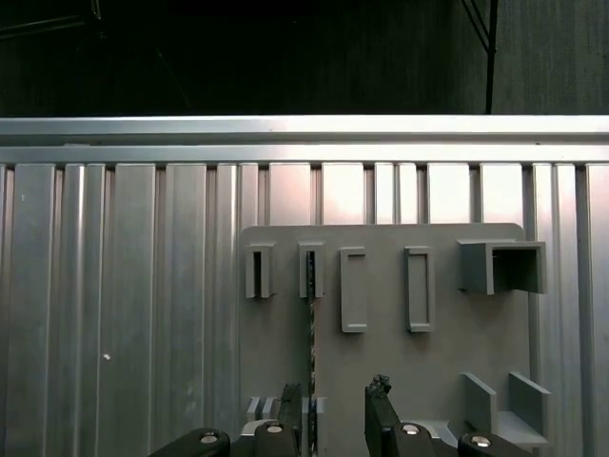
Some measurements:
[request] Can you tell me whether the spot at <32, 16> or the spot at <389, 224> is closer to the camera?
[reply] The spot at <389, 224>
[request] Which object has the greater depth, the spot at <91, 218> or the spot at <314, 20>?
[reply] The spot at <314, 20>
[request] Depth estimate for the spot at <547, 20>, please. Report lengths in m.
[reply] ~1.113 metres
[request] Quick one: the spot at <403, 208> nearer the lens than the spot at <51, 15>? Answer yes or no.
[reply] Yes
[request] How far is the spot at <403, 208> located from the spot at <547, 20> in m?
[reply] ~1.225 metres
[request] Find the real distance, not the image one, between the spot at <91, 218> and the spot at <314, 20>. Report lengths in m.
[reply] ~1.068 metres
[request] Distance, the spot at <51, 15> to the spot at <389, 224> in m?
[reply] ~1.394 metres
